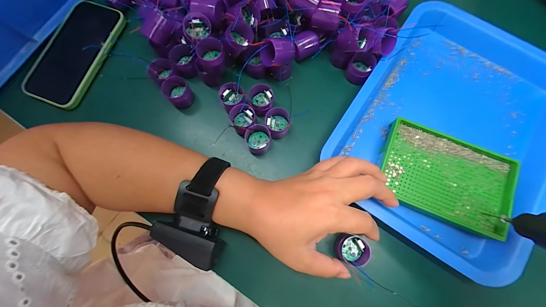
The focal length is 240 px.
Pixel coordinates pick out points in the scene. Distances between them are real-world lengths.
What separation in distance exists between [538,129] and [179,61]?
443 mm

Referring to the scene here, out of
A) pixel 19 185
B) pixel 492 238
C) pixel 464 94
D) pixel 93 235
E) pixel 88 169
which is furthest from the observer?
pixel 464 94

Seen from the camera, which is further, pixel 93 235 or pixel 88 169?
pixel 88 169

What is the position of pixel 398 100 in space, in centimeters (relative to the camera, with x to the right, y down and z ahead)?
(15.7, -6.7, 30.2)

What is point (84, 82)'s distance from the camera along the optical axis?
0.305 metres

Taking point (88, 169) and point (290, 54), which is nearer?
point (88, 169)

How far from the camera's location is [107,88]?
342mm

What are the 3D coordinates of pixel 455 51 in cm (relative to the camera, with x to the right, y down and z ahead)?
(24.2, -13.5, 32.0)

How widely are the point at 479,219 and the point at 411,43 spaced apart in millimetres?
226

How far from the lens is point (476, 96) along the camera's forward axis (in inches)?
12.09

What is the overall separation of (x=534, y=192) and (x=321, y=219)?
0.786 feet

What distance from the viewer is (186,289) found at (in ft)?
1.088

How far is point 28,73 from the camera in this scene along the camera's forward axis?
0.316 metres

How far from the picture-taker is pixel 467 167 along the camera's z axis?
0.270 m

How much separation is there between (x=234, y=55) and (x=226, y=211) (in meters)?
0.186

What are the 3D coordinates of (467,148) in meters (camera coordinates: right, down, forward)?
(0.218, -0.006, 0.271)

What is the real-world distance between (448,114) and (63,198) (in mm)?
407

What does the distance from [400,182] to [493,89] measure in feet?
0.610

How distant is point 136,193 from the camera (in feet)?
0.738

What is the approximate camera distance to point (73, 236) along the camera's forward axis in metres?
0.183

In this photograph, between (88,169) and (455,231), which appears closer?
(88,169)

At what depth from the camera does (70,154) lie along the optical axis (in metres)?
0.221

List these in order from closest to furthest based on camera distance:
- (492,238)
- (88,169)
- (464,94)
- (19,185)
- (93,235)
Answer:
(19,185) → (93,235) → (88,169) → (492,238) → (464,94)
